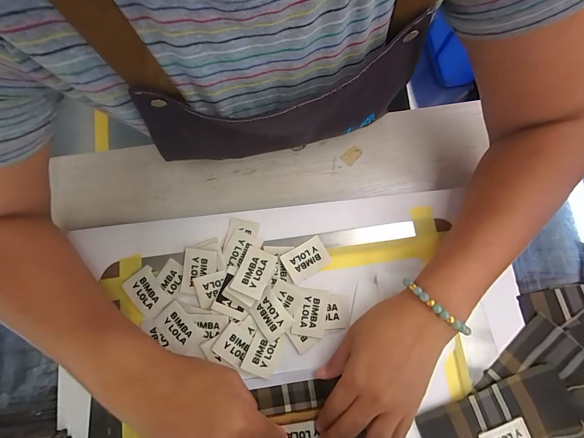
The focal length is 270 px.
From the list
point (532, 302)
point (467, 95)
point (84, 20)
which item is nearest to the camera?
point (84, 20)

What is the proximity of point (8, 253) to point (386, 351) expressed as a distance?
330 millimetres

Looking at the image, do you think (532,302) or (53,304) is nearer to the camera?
(53,304)

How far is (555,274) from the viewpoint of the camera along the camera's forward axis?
0.298 metres

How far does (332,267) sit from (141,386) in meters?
0.201

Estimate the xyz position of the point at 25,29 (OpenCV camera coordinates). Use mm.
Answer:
(-160, -114, 160)

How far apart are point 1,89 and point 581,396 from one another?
1.865 ft

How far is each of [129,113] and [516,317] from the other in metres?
0.431

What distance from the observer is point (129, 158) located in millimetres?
335

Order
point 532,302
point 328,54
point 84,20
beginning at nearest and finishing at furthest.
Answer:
point 84,20, point 328,54, point 532,302

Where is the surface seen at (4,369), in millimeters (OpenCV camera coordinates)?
(-306, 161, 284)

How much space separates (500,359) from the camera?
282 millimetres

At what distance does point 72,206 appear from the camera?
0.326 metres

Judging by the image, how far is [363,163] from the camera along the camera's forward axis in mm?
337

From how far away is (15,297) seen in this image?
22.3 centimetres

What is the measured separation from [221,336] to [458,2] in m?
0.368

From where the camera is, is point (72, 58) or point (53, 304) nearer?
point (72, 58)

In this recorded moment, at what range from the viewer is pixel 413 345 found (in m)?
0.230

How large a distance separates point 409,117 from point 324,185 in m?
0.151

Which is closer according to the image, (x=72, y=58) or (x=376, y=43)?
(x=72, y=58)

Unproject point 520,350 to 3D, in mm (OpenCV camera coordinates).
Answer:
(240, 139, 281)

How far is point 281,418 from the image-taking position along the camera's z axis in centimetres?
26.7

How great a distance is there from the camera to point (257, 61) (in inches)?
8.43
